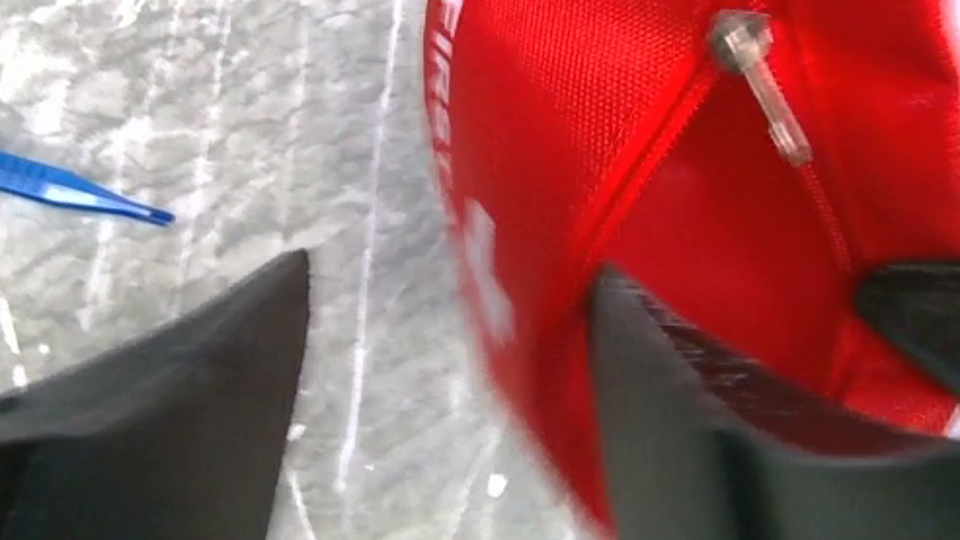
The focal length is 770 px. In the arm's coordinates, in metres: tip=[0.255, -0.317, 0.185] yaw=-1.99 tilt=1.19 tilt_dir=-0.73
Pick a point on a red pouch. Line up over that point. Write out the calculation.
Red pouch: at (594, 133)
Where the gripper would land: (178, 300)
Offset right in the image ≈ 0.009 m
Offset up in the image ≈ 0.024 m
Image right, in the arm's axes = (cos(yaw), sin(yaw)) = (cos(-1.99), sin(-1.99)) = (-0.407, -0.913)
Image up, in the arm's axes = (-sin(yaw), cos(yaw)) = (0.913, -0.407)
Move = offset right · image right + offset up · image up = 0.009 · (-0.407, -0.913) + 0.024 · (0.913, -0.407) = (0.018, -0.018) m
Target = tip + move = (0.255, -0.317) + (0.018, -0.018) = (0.273, -0.335) m
Distance to move = √(0.018² + (-0.018)²) = 0.025 m
Lined up to begin with (within 0.02 m)? 0.025 ≥ 0.02, so no
